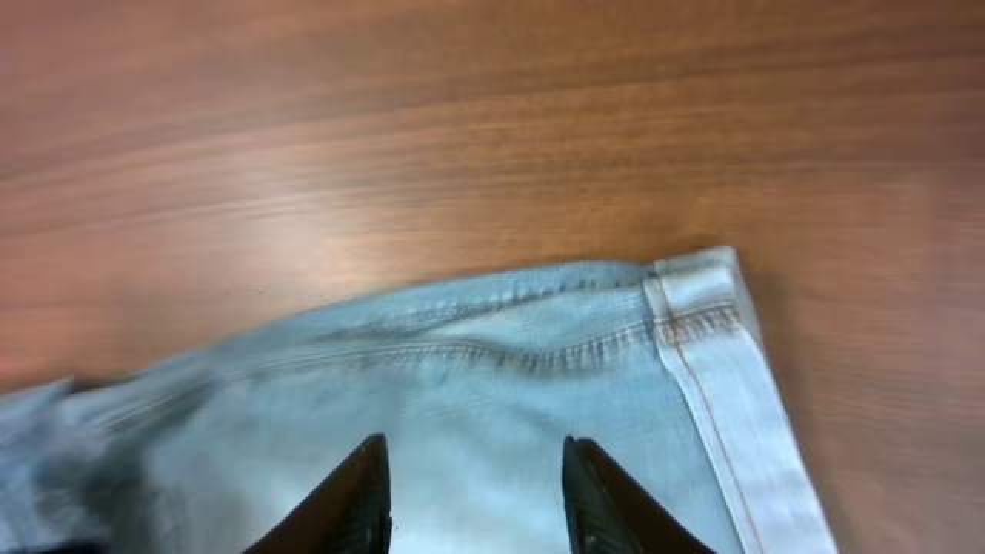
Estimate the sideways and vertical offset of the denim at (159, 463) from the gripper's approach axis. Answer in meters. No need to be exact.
0.21 m left, 0.17 m down
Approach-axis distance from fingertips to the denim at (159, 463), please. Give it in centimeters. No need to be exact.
16 cm
